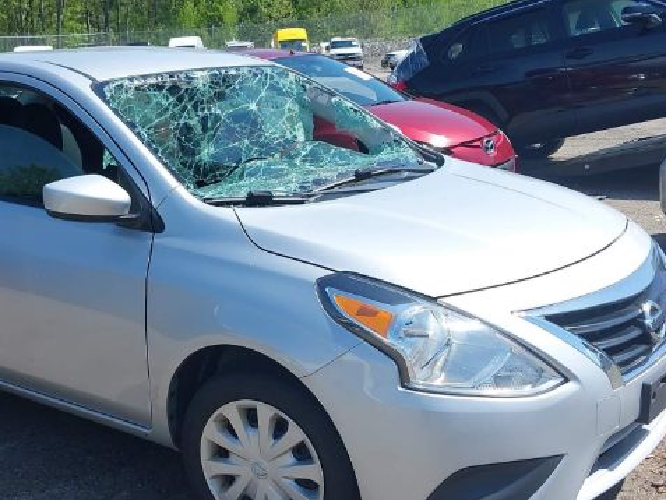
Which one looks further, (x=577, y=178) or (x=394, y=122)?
(x=577, y=178)

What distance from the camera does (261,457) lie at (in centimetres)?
353

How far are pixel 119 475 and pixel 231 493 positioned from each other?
0.93 metres

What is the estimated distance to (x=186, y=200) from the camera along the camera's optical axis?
383 centimetres

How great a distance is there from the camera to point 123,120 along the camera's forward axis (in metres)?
4.10

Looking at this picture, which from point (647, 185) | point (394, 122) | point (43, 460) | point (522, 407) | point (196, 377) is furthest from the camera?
point (647, 185)

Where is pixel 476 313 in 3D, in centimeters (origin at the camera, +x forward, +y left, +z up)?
(328, -43, -19)

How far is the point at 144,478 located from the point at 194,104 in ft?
5.17

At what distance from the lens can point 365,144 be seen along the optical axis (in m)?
4.76

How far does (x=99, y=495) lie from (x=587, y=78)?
25.3 feet

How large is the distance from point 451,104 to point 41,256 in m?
7.73

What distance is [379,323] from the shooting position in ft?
10.8

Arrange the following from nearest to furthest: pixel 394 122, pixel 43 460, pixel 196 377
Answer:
pixel 196 377 < pixel 43 460 < pixel 394 122

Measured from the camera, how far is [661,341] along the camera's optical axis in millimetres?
3717

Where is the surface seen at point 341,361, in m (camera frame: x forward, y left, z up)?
(3.27, -0.02, -0.34)

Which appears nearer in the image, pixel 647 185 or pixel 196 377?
pixel 196 377

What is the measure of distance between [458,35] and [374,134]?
270 inches

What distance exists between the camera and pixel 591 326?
3.44 m

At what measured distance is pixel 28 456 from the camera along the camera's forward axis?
460cm

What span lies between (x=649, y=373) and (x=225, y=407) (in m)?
1.40

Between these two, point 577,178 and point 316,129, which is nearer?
point 316,129

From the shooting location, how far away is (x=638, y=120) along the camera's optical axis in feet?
34.9

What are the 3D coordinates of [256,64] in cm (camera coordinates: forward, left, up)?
(495, 36, 86)
